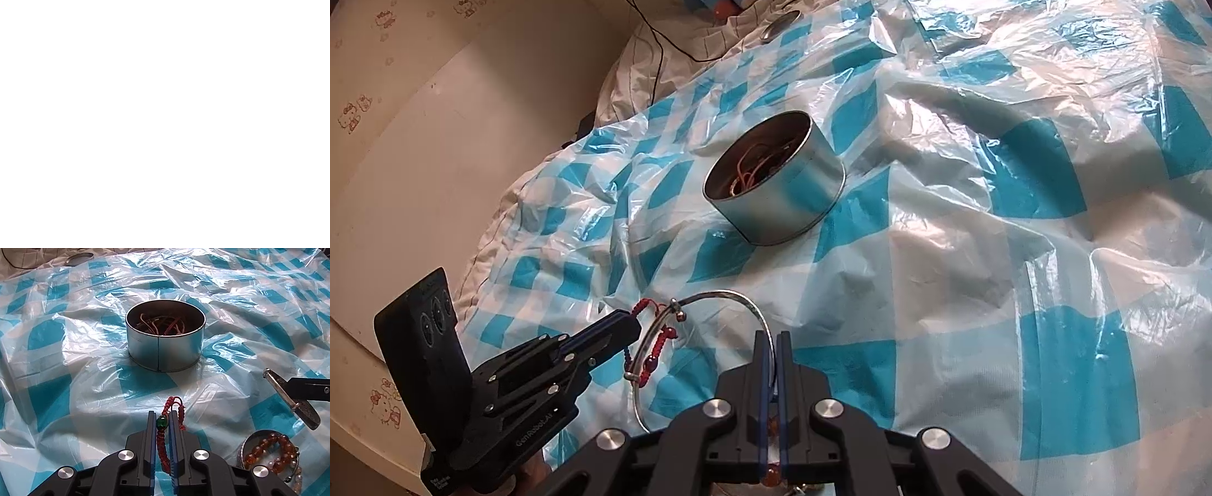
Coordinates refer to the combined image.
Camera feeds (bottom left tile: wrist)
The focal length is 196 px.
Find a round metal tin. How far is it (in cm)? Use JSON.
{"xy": [166, 339], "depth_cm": 20.0}
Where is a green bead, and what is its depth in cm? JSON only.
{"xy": [162, 421], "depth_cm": 12.1}
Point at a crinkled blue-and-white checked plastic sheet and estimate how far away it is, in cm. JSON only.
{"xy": [35, 358], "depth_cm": 20.6}
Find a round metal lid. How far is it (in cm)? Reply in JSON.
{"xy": [79, 259], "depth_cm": 54.1}
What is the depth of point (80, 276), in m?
0.431
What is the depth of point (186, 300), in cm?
32.9
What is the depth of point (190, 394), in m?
0.191
